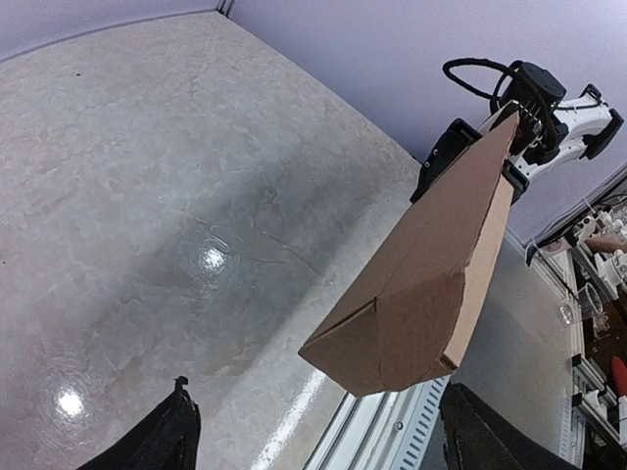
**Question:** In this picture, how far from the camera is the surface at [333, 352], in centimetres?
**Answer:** Around 18.4 cm.

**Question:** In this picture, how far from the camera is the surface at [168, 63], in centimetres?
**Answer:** Around 52.3 cm.

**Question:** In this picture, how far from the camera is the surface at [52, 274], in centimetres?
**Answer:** Around 26.6 cm.

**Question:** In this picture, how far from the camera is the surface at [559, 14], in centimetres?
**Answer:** Around 45.6 cm.

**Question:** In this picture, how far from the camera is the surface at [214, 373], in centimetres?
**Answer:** Around 29.9 cm.

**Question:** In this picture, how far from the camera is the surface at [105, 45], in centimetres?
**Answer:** Around 47.4 cm.

